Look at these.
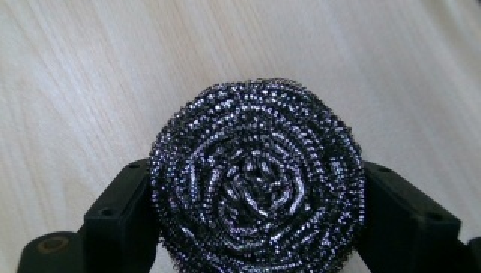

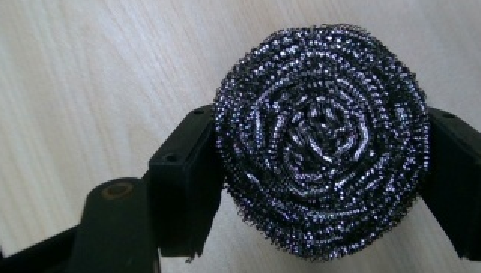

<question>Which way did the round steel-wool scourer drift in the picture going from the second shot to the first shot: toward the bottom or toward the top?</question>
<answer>Toward the bottom.</answer>
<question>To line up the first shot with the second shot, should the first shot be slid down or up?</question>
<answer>Up.</answer>
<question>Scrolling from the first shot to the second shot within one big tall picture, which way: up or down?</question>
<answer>Down.</answer>
